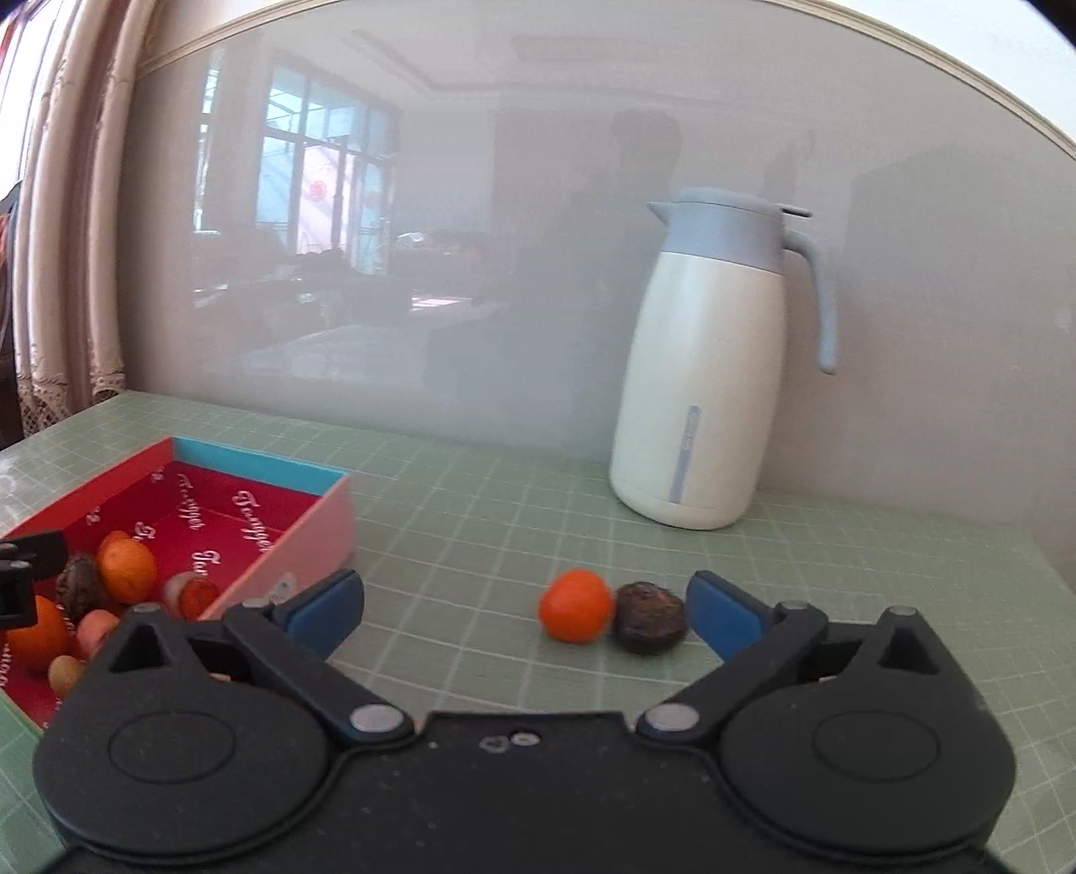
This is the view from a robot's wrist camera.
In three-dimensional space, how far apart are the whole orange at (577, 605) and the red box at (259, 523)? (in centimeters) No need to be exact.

Close to 23 centimeters.

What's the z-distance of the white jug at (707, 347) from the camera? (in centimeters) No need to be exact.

Somewhere near 34 centimeters.

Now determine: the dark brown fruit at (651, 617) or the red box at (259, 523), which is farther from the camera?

The red box is further.

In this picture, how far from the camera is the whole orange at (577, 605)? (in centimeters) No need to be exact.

The camera is 25 centimeters from the whole orange at (577, 605).

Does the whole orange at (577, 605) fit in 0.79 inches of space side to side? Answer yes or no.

no

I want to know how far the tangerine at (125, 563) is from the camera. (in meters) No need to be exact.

0.21 meters.

